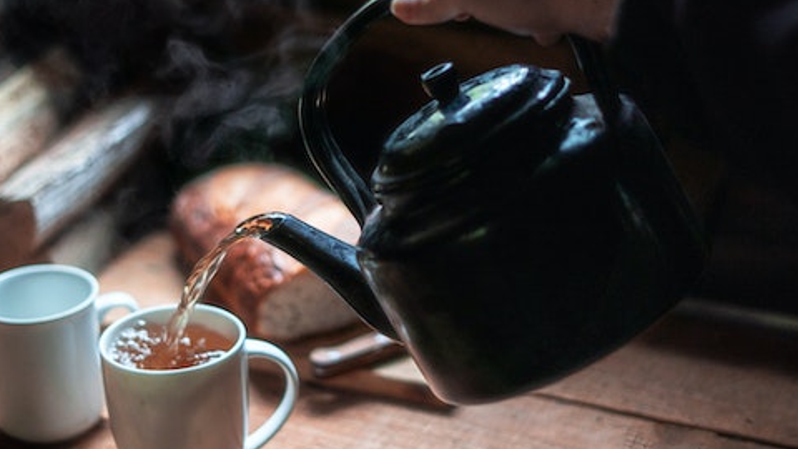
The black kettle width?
about 7.6 inches
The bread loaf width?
about 4.6 inches
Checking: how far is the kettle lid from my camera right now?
about 34.7 inches
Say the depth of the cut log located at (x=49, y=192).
about 53.6 inches
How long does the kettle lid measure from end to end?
about 4.1 inches
